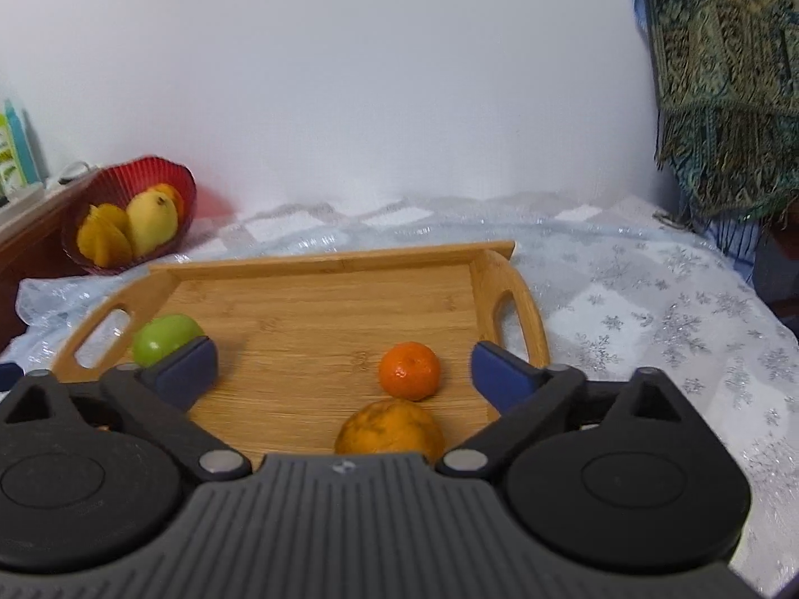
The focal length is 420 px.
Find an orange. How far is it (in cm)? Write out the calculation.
Location: (411, 367)
Edge pixels: (379, 371), (440, 371)
Size in the image = 440 − 379 = 61 px
Physical size ≈ 3.6 cm
Depth = focal length × physical size ÷ size in the image = 420 × 3.6 ÷ 61 = 24.8 cm
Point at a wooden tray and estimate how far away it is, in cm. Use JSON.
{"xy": [301, 332], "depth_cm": 32.3}
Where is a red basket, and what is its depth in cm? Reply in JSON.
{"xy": [114, 185], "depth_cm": 62.0}
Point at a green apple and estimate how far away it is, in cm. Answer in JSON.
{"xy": [170, 332], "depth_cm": 26.1}
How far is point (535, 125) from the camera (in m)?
0.55
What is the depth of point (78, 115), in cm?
65.0
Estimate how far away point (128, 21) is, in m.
0.56
